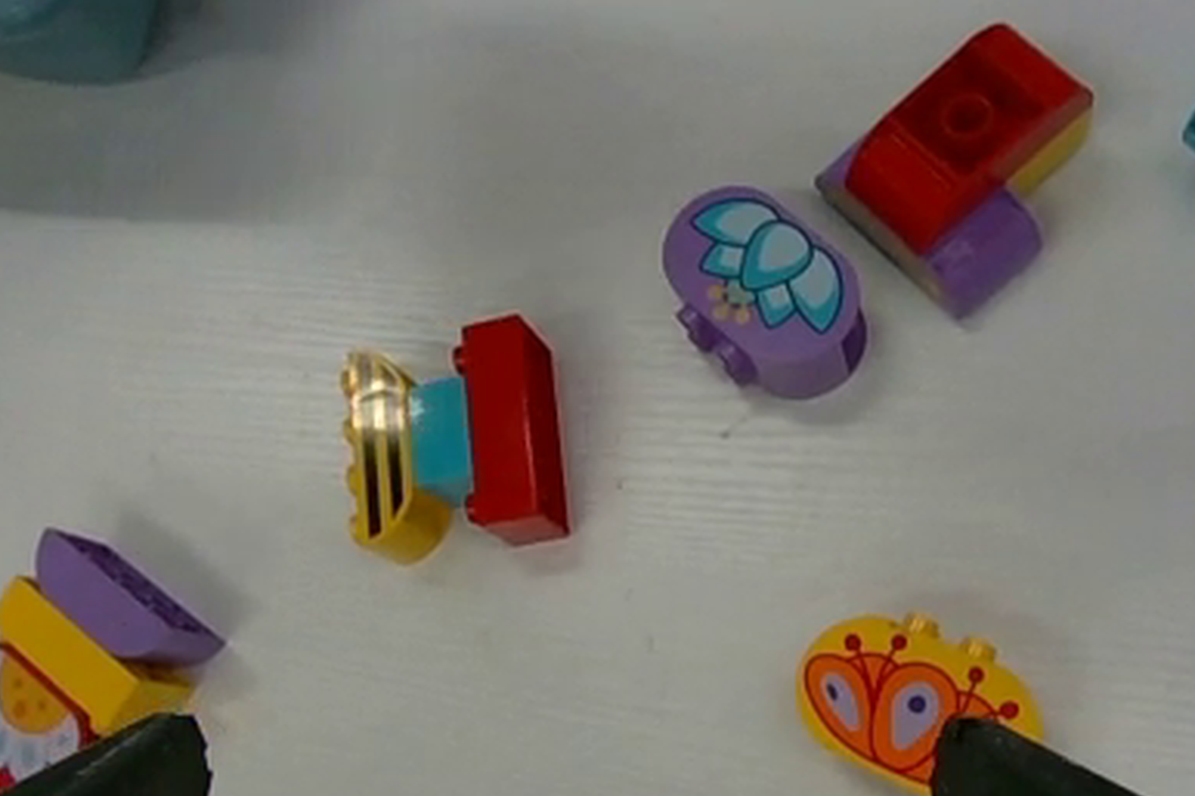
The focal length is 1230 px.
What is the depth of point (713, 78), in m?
0.393
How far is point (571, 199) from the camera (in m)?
0.401
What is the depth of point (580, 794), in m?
0.365
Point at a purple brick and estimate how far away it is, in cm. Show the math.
Pixel: (88, 577)
Opposite edges: (41, 544), (188, 664)
Span in pixels = sqrt((188 - 41)**2 + (664 - 544)**2) = 190 px
True span ~ 6.3 cm
Distance = focal length * true span / span in pixels = 1230 * 6.3 / 190 = 40.8 cm
